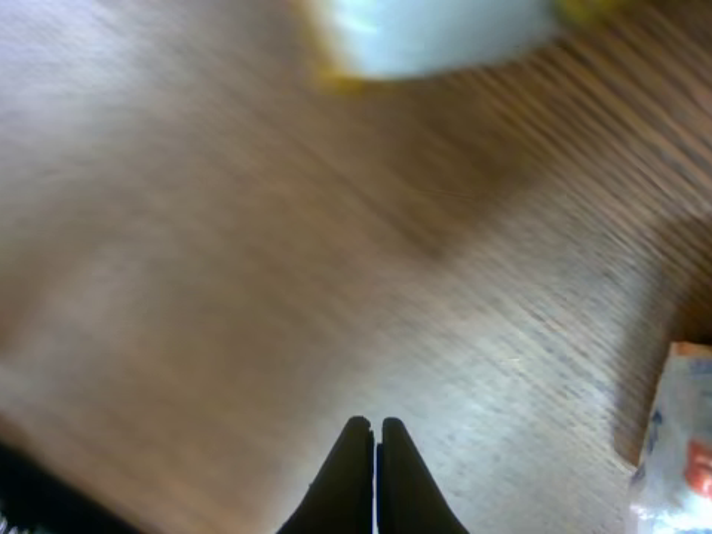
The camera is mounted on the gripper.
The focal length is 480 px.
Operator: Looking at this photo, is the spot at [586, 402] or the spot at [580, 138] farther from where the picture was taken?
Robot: the spot at [586, 402]
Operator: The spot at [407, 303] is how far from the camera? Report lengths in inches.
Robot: about 4.5 inches
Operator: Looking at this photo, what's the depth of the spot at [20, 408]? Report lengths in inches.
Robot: about 8.9 inches
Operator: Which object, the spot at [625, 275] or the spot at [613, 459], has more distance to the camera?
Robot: the spot at [613, 459]
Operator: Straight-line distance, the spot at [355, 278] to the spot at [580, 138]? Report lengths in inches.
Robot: about 2.3 inches
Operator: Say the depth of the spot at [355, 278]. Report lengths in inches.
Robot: about 4.6 inches
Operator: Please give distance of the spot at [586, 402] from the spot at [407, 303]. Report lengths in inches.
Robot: about 1.9 inches
